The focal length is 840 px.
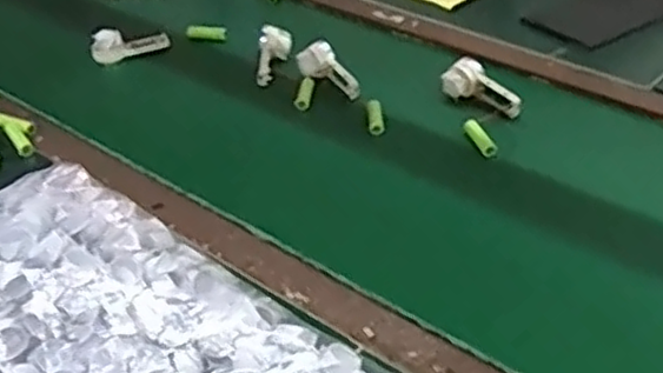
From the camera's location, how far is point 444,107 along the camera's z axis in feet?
3.040

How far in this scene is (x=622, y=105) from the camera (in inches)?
36.44

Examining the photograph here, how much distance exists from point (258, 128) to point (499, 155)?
31.1 centimetres

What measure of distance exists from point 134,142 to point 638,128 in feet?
2.019

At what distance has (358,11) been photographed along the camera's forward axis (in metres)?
1.136

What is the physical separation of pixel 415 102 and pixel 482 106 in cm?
7.4

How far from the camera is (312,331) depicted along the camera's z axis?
0.620m

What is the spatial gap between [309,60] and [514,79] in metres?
0.236

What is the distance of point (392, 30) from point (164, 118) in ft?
1.039

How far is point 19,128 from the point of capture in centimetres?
89.7

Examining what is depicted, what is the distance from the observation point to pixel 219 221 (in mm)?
772

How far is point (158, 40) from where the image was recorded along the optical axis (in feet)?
3.501

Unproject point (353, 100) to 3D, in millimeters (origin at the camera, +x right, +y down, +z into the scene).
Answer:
(25, -97, 955)

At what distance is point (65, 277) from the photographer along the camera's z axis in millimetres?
610

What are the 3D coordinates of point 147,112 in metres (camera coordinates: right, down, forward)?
(-0.239, -0.096, 1.100)

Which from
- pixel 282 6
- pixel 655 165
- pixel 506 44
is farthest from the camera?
pixel 282 6

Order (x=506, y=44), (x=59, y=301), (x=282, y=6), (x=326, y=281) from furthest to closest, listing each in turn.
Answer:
(x=282, y=6), (x=506, y=44), (x=326, y=281), (x=59, y=301)

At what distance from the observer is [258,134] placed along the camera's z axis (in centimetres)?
102.4

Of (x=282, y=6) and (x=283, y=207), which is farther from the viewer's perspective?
(x=282, y=6)

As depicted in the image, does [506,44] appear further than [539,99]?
Yes

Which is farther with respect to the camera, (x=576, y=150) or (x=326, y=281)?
(x=576, y=150)

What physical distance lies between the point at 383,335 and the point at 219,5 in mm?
687

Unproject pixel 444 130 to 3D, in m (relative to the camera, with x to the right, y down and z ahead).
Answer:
(0.121, -0.061, 0.909)
